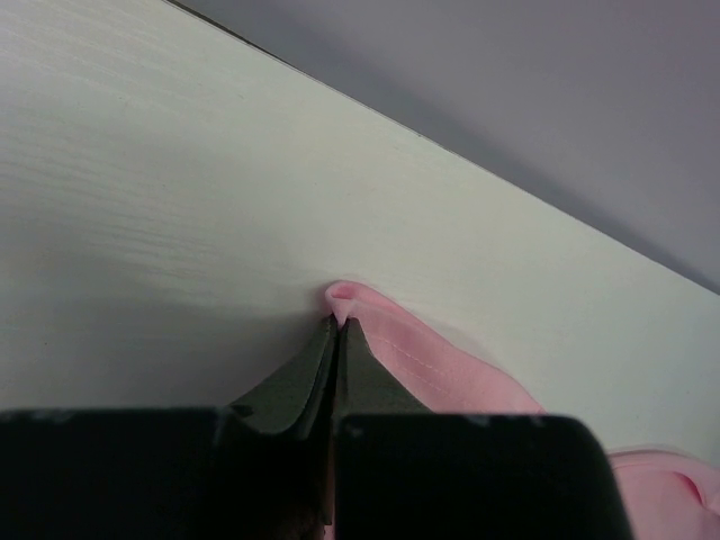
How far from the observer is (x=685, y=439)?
36.5 centimetres

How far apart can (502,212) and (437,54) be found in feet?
0.277

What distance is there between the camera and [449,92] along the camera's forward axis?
16.9cm

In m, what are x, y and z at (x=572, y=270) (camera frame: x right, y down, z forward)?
(0.120, -0.003, 0.247)

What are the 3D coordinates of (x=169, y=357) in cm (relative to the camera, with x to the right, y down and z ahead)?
(-5.3, 2.3, 12.4)

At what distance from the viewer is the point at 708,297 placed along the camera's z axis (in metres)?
0.383

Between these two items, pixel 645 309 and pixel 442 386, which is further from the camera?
pixel 645 309

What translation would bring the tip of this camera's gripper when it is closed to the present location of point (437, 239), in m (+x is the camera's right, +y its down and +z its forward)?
(0.038, -0.032, 0.034)

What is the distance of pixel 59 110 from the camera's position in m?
0.107

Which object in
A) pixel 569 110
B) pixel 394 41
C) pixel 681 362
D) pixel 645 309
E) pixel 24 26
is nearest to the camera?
pixel 24 26

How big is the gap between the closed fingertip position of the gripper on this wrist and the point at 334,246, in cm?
2.8

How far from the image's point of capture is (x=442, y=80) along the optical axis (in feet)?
0.534

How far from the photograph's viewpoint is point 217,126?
12.9 centimetres

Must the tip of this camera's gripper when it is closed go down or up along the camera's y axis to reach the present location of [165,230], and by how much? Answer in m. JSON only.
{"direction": "up", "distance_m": 0.030}

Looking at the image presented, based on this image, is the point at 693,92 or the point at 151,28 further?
the point at 693,92

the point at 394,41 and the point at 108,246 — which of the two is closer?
the point at 108,246

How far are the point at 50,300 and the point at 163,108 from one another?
0.058 m

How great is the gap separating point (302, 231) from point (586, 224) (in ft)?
0.613

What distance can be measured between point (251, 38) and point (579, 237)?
0.663 feet

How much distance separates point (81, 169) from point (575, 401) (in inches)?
10.38

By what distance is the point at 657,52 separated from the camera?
13.8 centimetres

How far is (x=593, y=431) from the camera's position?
27.1 centimetres

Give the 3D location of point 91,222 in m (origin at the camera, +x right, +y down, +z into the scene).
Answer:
(-0.068, -0.013, 0.112)

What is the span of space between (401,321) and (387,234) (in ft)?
0.109

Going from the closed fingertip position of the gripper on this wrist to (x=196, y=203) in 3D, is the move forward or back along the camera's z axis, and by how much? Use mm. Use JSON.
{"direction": "back", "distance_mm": 23}

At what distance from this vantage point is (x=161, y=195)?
121 mm

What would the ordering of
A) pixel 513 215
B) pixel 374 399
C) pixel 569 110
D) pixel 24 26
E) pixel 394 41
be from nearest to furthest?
pixel 374 399
pixel 24 26
pixel 394 41
pixel 569 110
pixel 513 215
